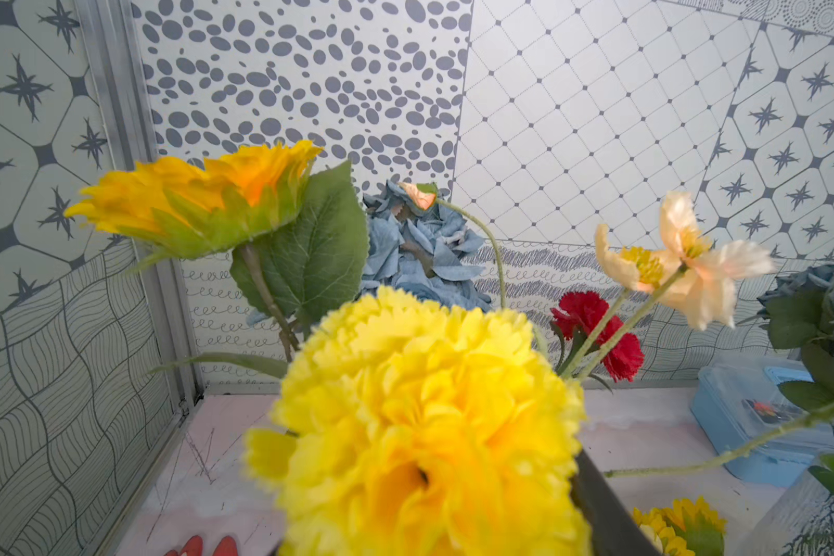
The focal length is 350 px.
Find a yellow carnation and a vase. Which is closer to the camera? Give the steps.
Yellow carnation: pixel (385, 464), depth ≈ 6.4 cm
Vase: pixel (808, 525), depth ≈ 34.9 cm
Comparison: 6.4 < 34.9
Closer: yellow carnation
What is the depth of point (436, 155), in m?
0.495
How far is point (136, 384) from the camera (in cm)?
46.7
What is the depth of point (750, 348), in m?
0.741
